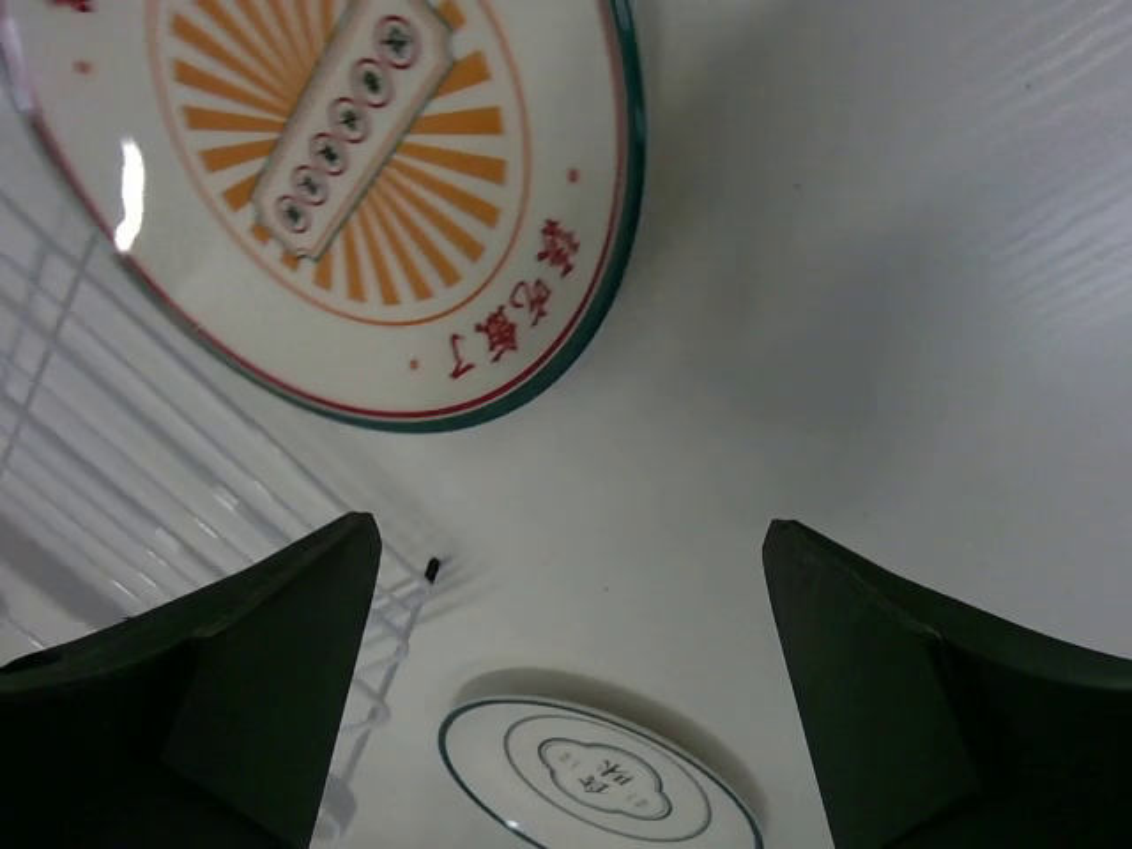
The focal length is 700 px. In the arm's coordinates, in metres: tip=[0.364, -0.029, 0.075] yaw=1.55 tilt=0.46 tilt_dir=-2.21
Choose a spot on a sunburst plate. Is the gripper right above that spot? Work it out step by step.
Sunburst plate: at (356, 177)
Going straight down, the gripper lands at: (667, 362)
Error right in the image ≈ -0.099 m
Error up in the image ≈ 0.047 m
Image right, in the arm's axes = (cos(yaw), sin(yaw)) = (cos(1.55), sin(1.55)) = (0.021, 1.000)
Image up, in the arm's axes = (-sin(yaw), cos(yaw)) = (-1.000, 0.021)
Move = error right × image right + error up × image up = -0.099 × (0.021, 1.000) + 0.047 × (-1.000, 0.021) = (-0.049, -0.098) m
New position = tip + move = (0.364, -0.029) + (-0.049, -0.098) = (0.315, -0.127) m
Length of the move = √((-0.049)² + (-0.098)²) = 0.110 m
Lined up (within 0.02 m)? 0.110 ≥ 0.02, so no
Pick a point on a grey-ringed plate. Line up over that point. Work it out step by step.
Grey-ringed plate: at (602, 779)
Going straight down, the gripper lands at: (667, 362)
Error right in the image ≈ -0.019 m
Error up in the image ≈ -0.272 m
Image right, in the arm's axes = (cos(yaw), sin(yaw)) = (cos(1.55), sin(1.55)) = (0.021, 1.000)
Image up, in the arm's axes = (-sin(yaw), cos(yaw)) = (-1.000, 0.021)
Move = error right × image right + error up × image up = -0.019 × (0.021, 1.000) + (-0.272) × (-1.000, 0.021) = (0.272, -0.025) m
New position = tip + move = (0.364, -0.029) + (0.272, -0.025) = (0.636, -0.054) m
Length of the move = √(0.272² + (-0.025)²) = 0.273 m
Already lined up (within 0.02 m)? 0.273 ≥ 0.02, so no
